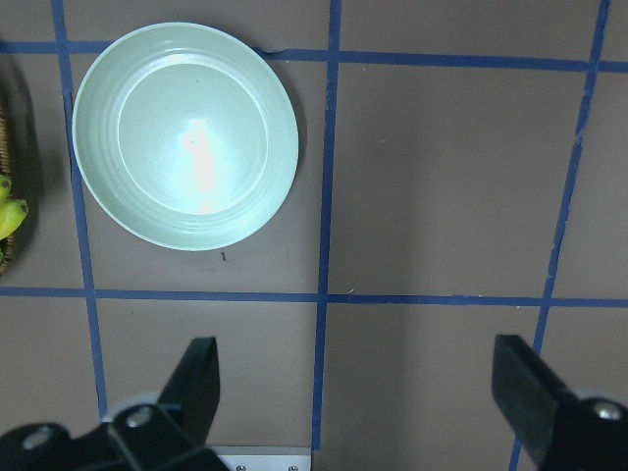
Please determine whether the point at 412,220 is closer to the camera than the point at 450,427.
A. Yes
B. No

A

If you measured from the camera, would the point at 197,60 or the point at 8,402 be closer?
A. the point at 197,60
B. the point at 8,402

A

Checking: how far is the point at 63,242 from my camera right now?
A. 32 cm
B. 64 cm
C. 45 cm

C

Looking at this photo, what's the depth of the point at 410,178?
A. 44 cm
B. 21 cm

A

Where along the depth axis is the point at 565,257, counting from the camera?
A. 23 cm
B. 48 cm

B

